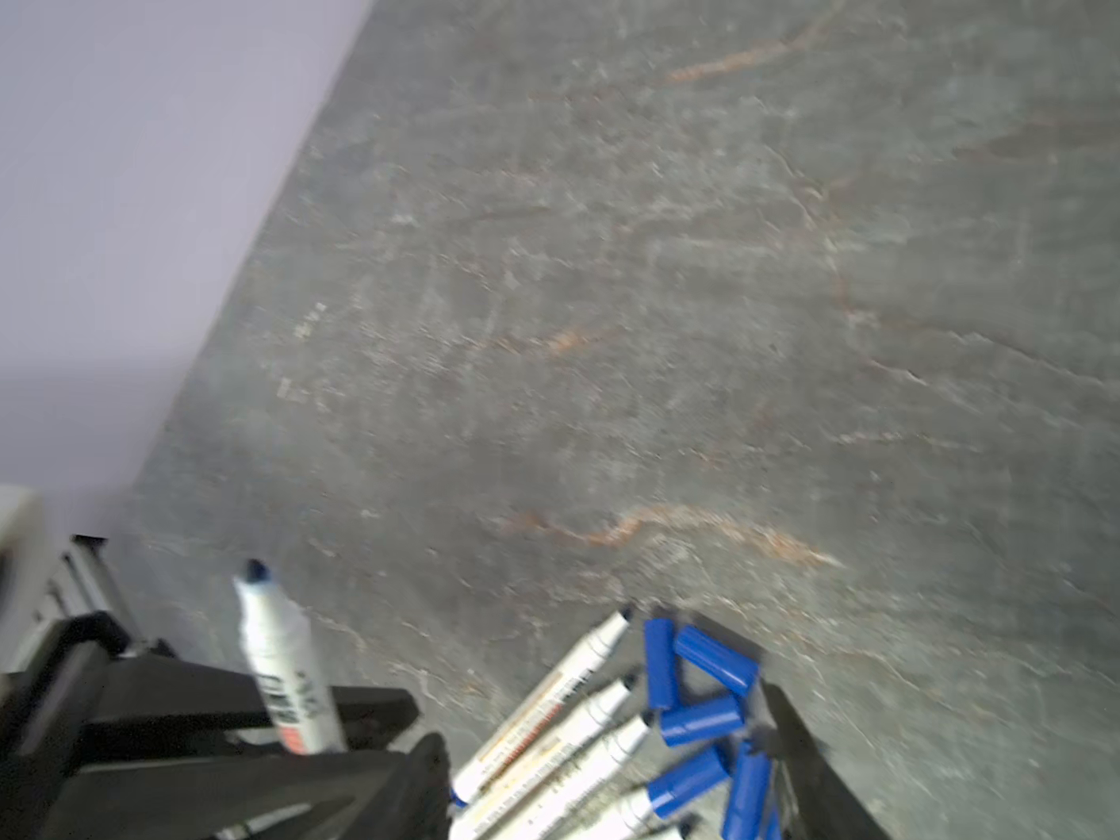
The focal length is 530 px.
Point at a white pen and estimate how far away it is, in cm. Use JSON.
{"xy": [588, 771], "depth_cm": 23.4}
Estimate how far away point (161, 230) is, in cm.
49.6
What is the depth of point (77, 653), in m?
0.161
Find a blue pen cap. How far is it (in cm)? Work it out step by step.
Pixel: (731, 669)
Endpoints: (676, 638), (754, 682)
Size in pixels = sqrt((754 - 676)^2 + (682 - 638)^2) = 90 px
Physical size: about 3.5 cm
Depth = focal length * physical size / size in pixels = 530 * 3.5 / 90 = 20.6 cm
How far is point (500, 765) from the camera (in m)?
0.255
